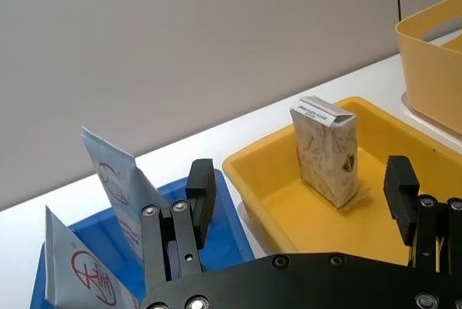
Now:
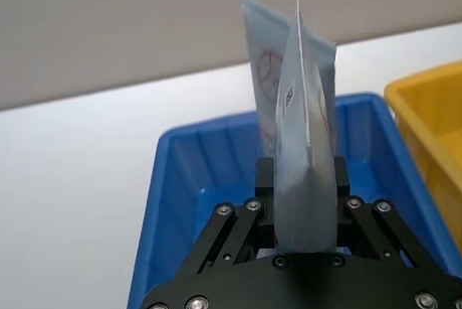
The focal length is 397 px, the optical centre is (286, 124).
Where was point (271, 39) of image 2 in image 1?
[104, 151]
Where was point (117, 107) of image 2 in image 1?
[5, 221]
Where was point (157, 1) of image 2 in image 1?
[31, 123]
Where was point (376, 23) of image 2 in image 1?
[230, 105]
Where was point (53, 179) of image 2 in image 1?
out of view
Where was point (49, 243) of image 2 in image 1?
out of view
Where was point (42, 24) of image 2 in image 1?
out of view
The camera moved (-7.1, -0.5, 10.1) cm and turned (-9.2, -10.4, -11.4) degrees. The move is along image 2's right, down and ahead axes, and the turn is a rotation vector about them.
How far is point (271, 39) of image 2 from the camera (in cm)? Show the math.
In image 1: (104, 151)
Lens distortion: small
Corrected for the turn = (104, 151) rotated by (9.2, 10.4, 11.4) degrees = (188, 60)
Parallax in x = 188 − 271 = -83 px
Pixels from centre = 188 − 286 = -98 px
Depth = (focal length × move right − pixels from centre × move ahead) ÷ parallax = (397 × (-7.1) − (-98) × 10.1) ÷ (-83) = (-2818.7 − (-989.8)) ÷ (-83) = -1828.9 ÷ (-83) = 22.0 cm
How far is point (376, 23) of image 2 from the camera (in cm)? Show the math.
In image 1: (230, 105)
Lens distortion: small
Corrected for the turn = (230, 105) rotated by (9.2, 10.4, 11.4) degrees = (313, 37)
Parallax in x = 313 − 376 = -63 px
Pixels from centre = 313 − 286 = 27 px
Depth = (focal length × move right − pixels from centre × move ahead) ÷ parallax = (397 × (-7.1) − 27 × 10.1) ÷ (-63) = (-2818.7 − 272.7) ÷ (-63) = -3091.4 ÷ (-63) = 49.1 cm
